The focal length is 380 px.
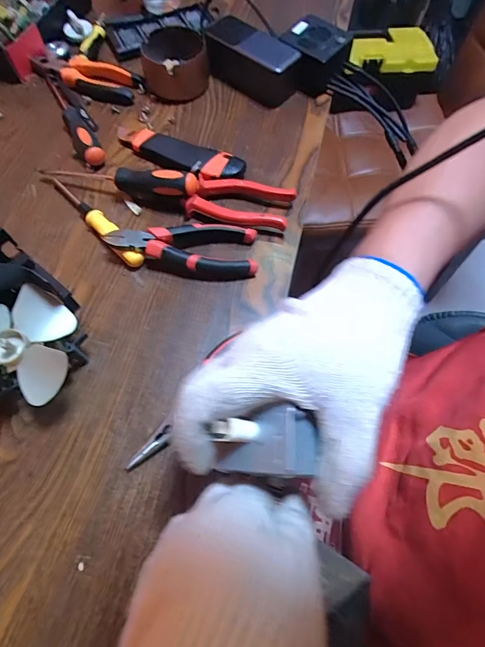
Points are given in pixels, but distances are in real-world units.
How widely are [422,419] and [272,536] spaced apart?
0.148 meters

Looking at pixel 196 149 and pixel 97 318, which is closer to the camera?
pixel 97 318

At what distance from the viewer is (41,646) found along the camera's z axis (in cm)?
27.7

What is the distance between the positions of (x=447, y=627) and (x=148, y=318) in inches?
12.62

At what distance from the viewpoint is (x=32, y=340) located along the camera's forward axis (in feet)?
1.040

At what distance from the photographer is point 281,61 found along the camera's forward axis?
18.72 inches

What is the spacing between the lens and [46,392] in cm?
30.4

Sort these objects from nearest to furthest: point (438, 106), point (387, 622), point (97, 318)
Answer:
point (387, 622), point (97, 318), point (438, 106)

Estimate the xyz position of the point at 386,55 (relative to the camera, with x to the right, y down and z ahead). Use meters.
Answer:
(0.306, -0.567, 0.804)

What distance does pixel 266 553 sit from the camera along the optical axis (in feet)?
0.586

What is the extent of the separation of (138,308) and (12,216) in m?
0.193

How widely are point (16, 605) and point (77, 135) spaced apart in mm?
472

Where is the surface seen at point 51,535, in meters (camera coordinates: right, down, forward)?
(-0.154, 0.171, 0.306)

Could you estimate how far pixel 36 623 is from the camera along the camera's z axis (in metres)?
0.282

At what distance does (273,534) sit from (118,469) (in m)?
0.186

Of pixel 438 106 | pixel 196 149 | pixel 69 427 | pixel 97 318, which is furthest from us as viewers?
pixel 438 106

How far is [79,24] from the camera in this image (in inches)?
21.63

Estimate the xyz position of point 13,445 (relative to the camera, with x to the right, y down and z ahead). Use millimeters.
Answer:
(-202, 107, 334)

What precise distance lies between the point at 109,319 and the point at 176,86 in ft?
1.080

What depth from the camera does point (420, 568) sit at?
227mm

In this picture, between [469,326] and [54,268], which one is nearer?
[54,268]

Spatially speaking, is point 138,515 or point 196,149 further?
point 196,149

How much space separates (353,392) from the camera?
0.208 m
